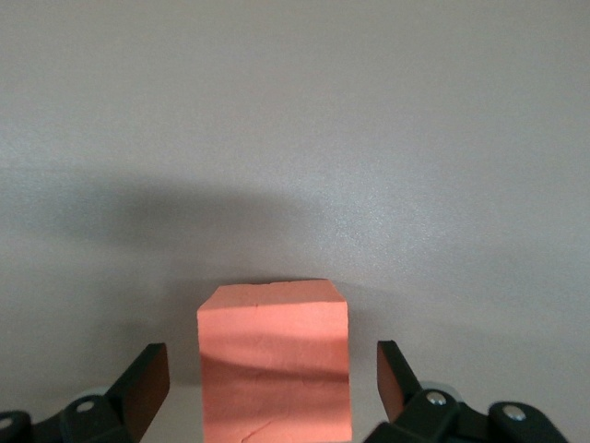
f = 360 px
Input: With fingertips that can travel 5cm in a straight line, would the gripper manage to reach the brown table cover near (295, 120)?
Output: No
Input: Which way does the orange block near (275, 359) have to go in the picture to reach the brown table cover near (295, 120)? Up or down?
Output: up
